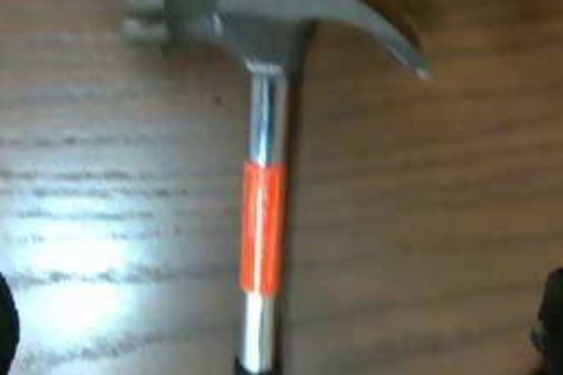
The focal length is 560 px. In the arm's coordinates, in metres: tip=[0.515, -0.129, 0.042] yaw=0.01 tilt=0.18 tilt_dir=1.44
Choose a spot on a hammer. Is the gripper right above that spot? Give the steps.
Hammer: at (255, 12)
Going straight down, the gripper lands at: (262, 211)
Gap right in the picture ≈ -0.002 m
Gap up in the picture ≈ 0.048 m
Picture right, in the arm's axes = (cos(yaw), sin(yaw)) = (cos(0.01), sin(0.01)) = (1.000, 0.010)
Picture up, in the arm's axes = (-sin(yaw), cos(yaw)) = (-0.010, 1.000)
Move = gap right * picture right + gap up * picture up = -0.002 * (1.000, 0.010) + 0.048 * (-0.010, 1.000) = (-0.002, 0.048) m
Goal = tip + move = (0.515, -0.129) + (-0.002, 0.048) = (0.513, -0.081) m
Length of the move = sqrt((-0.002)^2 + 0.048^2) = 0.048 m
Lined up (within 0.02 m)? 0.048 >= 0.02, so no
